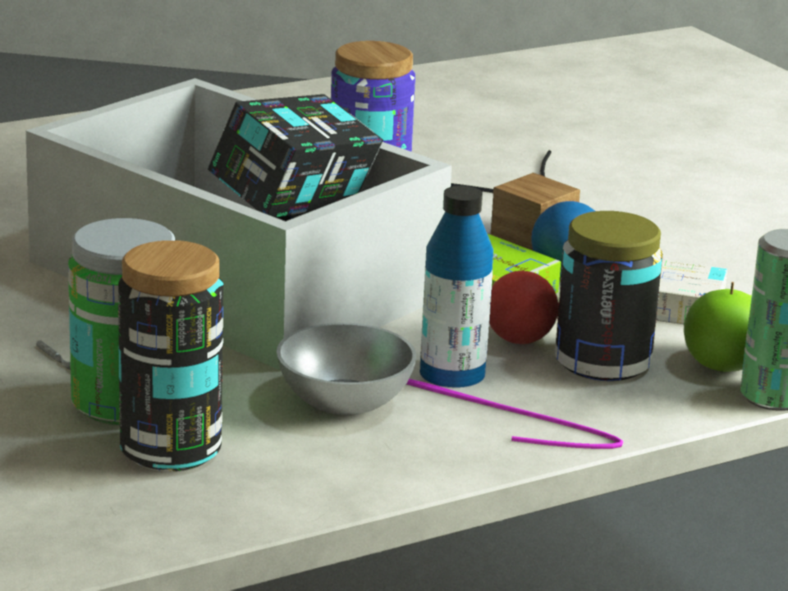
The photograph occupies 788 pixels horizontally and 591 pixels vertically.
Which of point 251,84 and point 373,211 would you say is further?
point 251,84

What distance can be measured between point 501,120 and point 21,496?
89.3cm

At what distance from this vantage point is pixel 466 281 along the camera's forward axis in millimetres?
1646

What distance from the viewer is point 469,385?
1.686m

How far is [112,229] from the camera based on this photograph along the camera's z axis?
1590mm

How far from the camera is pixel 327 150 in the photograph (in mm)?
1745

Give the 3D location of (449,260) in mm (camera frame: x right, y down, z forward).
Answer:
(42, -26, 1640)

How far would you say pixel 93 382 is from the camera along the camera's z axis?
158.9 centimetres

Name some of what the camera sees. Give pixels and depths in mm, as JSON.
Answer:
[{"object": "bowl", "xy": [345, 364], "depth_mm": 1683}, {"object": "box", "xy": [294, 153], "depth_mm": 1712}]

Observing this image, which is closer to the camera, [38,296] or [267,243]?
[267,243]

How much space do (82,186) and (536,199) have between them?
399 millimetres

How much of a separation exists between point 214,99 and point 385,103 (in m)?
0.153

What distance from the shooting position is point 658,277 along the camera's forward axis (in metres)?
1.686

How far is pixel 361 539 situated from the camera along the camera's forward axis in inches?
58.94

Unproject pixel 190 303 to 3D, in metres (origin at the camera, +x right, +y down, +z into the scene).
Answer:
(-0.140, 0.005, 1.487)

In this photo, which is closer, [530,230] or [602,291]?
[602,291]

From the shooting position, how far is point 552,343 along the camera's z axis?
176.3cm

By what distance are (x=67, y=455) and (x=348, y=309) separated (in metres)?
0.287
